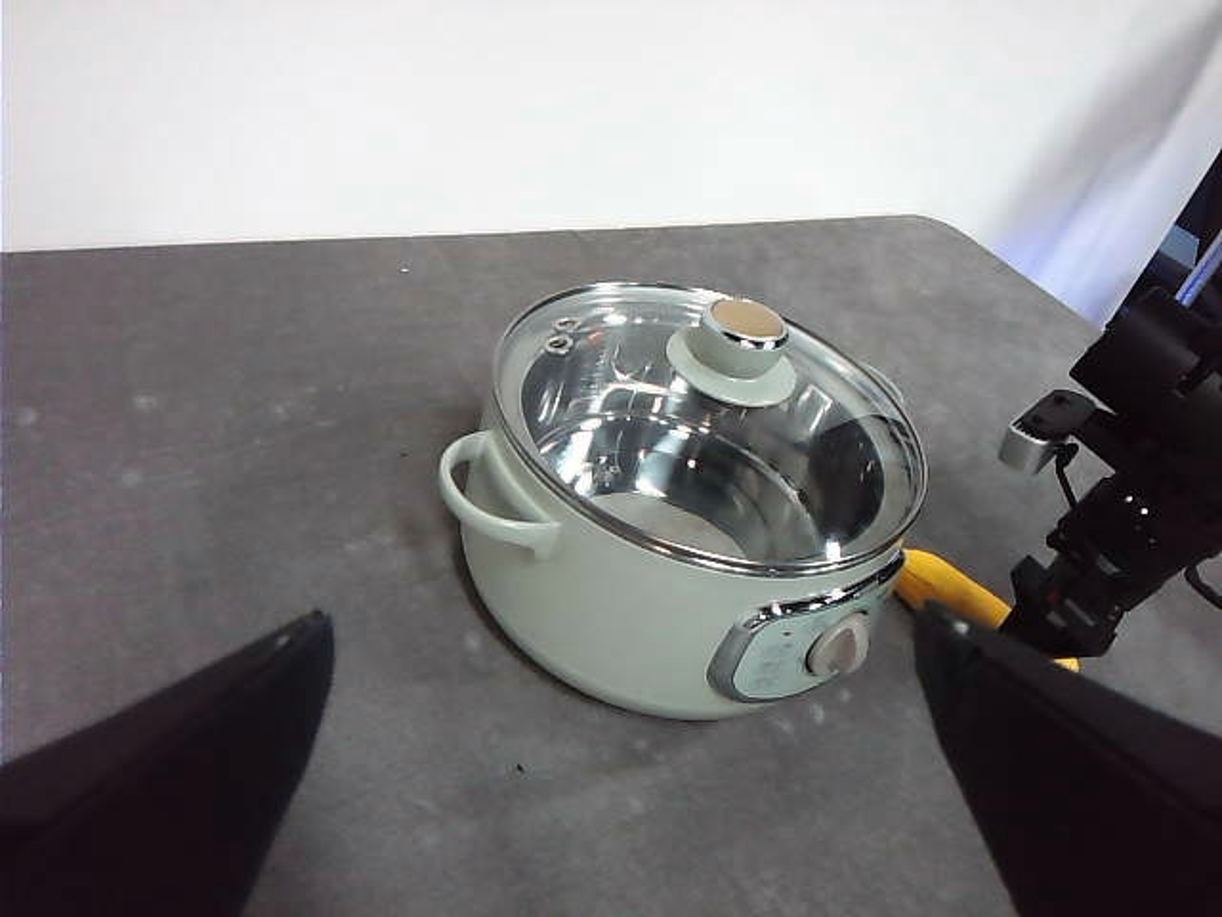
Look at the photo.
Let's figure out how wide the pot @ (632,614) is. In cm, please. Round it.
approximately 22 cm
